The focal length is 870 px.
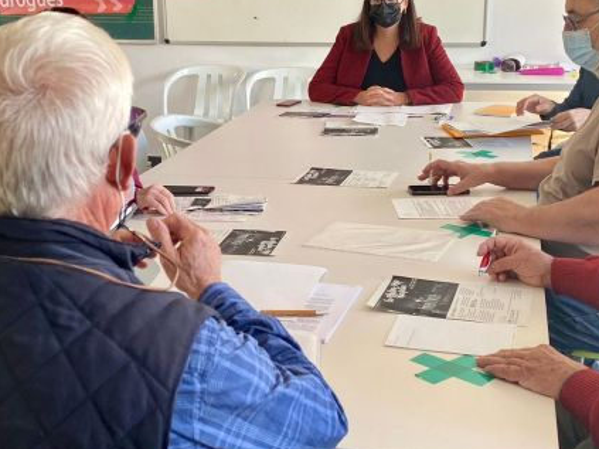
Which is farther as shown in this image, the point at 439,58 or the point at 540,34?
the point at 540,34

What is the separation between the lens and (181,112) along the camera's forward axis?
5502 mm

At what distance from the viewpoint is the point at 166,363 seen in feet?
2.91

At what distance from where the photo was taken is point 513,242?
1.82 m

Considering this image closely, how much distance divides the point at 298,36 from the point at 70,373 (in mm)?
4502

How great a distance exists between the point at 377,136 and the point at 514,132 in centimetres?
50

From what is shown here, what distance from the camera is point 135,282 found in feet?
3.29

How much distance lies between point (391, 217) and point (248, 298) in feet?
2.29

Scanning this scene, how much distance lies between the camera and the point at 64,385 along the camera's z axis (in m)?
0.88

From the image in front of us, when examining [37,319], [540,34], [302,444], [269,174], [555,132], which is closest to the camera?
[37,319]

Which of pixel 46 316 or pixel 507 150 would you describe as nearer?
pixel 46 316

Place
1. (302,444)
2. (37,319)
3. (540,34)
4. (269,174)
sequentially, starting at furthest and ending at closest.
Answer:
(540,34)
(269,174)
(302,444)
(37,319)

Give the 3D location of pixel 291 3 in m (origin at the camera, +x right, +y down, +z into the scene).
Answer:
(-0.05, -1.31, 5.13)

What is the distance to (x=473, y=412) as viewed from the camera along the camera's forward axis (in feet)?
4.22

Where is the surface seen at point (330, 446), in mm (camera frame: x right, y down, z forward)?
(40, 287, 1124)

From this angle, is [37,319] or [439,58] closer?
[37,319]

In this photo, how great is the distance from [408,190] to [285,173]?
424mm

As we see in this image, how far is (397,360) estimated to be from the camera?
145 centimetres

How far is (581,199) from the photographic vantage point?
1.99 meters

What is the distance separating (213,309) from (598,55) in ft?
4.87

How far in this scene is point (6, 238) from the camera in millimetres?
935

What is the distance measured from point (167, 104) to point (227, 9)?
27.6 inches

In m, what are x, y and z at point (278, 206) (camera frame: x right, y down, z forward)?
(-0.06, -0.05, 2.36)
